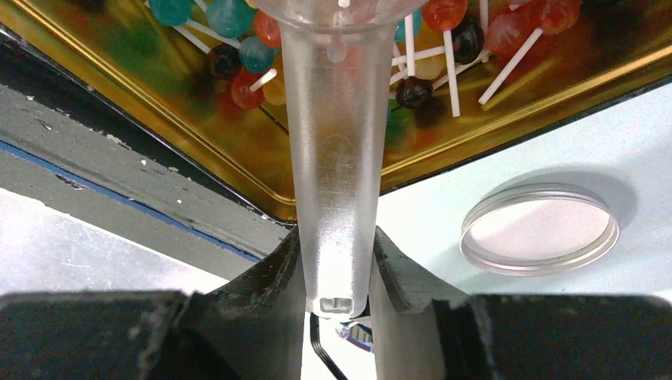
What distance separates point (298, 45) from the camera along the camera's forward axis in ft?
0.232

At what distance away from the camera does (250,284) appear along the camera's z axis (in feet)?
0.274

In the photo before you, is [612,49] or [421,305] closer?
[421,305]

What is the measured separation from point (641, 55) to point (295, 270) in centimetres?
11.2

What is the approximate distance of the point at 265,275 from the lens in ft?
0.296

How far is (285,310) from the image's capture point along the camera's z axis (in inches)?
3.12

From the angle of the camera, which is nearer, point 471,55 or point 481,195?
point 471,55

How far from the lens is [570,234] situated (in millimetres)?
210

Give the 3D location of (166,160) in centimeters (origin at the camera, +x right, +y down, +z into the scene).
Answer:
(-10.8, -1.9, 21.2)

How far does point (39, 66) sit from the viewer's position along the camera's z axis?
173 millimetres

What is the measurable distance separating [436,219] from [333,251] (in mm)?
131

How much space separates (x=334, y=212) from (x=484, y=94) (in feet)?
0.225

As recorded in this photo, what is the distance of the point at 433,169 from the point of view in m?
0.115

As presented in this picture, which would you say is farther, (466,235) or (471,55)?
(466,235)

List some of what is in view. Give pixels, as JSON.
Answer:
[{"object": "clear plastic spoon", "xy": [333, 158]}]

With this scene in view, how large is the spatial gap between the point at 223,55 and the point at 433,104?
86 mm

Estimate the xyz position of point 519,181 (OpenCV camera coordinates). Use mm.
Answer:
(99, -5, 186)

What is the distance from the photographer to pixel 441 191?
0.200 m
